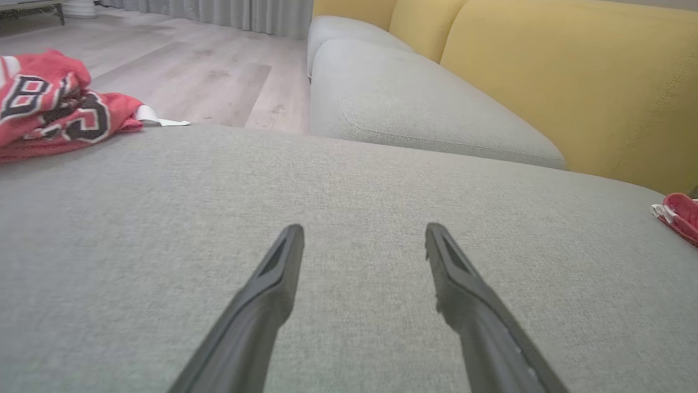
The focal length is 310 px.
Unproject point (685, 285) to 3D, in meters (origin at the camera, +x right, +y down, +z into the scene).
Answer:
(0.322, 0.084, 0.259)

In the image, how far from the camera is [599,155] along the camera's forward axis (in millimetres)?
658

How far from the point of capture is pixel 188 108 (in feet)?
4.427

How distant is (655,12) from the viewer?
0.603 meters

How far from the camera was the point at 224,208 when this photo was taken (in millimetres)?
241

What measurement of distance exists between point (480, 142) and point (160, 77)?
1665 millimetres

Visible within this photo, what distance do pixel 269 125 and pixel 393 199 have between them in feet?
3.875

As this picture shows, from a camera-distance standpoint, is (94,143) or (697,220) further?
(697,220)

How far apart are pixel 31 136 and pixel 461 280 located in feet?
1.136

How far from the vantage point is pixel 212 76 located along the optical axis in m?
1.766

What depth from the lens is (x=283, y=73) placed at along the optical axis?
2086 millimetres

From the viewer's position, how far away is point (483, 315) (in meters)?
0.067

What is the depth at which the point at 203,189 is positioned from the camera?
0.258 meters

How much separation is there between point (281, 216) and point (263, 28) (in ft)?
12.063

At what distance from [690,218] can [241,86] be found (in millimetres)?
1816

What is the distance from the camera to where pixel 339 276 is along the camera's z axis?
0.663 feet

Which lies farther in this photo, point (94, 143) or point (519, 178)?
point (519, 178)

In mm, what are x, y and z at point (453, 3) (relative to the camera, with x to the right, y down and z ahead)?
(520, -963, 1516)

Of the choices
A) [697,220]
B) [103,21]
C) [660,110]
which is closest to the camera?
[697,220]

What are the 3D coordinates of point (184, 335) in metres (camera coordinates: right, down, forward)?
(-0.084, 0.072, 0.156)

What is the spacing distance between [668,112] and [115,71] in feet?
6.979

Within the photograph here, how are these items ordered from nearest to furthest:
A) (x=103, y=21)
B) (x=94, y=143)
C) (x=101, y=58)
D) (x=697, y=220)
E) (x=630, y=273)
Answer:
(x=630, y=273)
(x=94, y=143)
(x=697, y=220)
(x=101, y=58)
(x=103, y=21)

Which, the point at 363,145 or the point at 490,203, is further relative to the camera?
the point at 363,145
